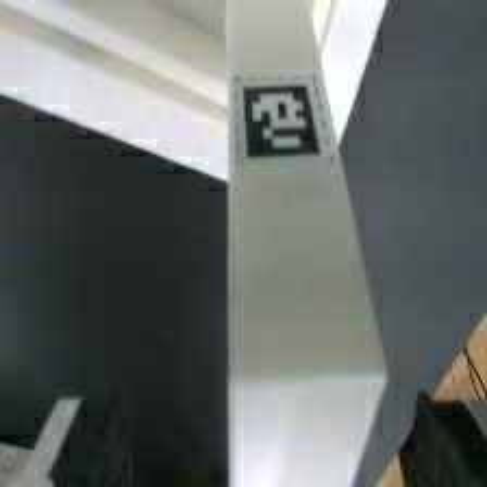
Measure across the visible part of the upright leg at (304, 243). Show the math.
Actual size: about 3.0 cm
Edge pixels: (230, 243), (358, 243)
Apparent size = 358 - 230 = 128 px
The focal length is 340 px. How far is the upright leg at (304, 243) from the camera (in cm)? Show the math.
Distance from the camera = focal length * actual size / apparent size = 340 * 3.0 / 128 = 8.0 cm
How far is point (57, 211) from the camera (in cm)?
22.7
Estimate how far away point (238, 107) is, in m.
0.101
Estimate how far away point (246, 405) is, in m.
0.066
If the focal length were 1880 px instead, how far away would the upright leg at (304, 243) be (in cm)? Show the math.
Distance from the camera = focal length * actual size / apparent size = 1880 * 3.0 / 128 = 44.1 cm
